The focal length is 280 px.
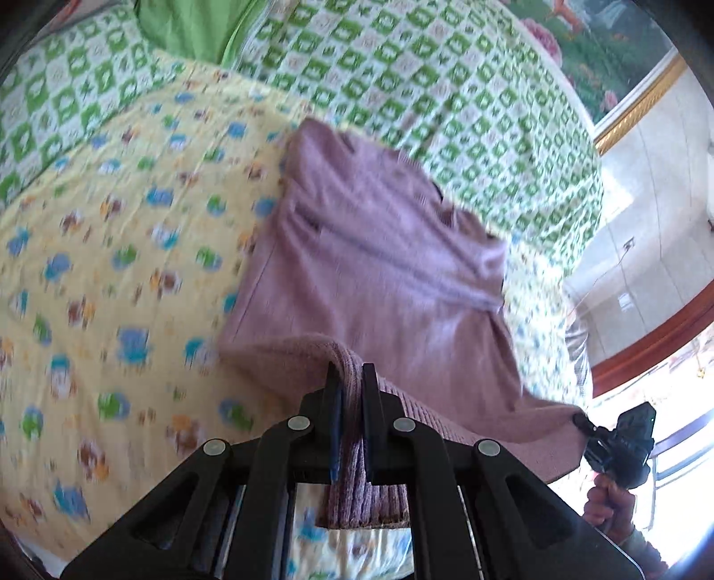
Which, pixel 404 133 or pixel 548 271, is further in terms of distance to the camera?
pixel 548 271

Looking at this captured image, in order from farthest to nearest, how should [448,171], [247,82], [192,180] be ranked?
1. [448,171]
2. [247,82]
3. [192,180]

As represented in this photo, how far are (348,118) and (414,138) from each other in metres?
0.14

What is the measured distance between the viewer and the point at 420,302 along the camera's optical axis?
37.7 cm

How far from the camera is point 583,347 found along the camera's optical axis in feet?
4.22

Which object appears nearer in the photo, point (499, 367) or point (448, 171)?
point (499, 367)

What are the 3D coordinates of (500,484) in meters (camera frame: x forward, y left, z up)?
(0.050, -0.037, -0.046)

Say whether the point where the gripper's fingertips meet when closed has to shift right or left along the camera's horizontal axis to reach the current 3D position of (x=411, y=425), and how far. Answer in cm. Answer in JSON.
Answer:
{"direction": "right", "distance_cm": 1.8}

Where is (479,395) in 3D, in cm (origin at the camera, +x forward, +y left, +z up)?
(34.1, -17.8, -13.4)

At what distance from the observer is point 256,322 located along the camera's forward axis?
0.24 meters

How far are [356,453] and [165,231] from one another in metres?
0.26

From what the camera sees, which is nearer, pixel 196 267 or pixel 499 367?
pixel 196 267

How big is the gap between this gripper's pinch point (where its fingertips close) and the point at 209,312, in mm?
156

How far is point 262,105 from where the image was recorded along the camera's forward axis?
355mm

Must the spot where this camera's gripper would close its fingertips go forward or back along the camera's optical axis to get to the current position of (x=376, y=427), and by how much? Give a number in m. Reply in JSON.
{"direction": "back", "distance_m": 0.052}

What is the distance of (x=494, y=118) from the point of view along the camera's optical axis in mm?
429

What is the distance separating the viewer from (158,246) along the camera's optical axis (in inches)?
8.50

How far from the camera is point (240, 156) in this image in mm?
311

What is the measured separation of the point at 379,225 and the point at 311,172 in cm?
12.2

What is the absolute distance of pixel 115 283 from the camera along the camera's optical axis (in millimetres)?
176

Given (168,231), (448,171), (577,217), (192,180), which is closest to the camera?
(168,231)

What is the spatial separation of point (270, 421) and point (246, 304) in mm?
108

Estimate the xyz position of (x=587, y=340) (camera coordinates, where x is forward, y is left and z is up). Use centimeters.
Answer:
(130.3, -154.8, -27.2)

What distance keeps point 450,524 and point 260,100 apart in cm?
52.4

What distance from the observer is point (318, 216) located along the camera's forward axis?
1.050 ft

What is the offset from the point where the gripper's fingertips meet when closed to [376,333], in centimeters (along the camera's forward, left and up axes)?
(17.3, -2.8, -0.3)

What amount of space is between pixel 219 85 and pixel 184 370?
0.44 meters
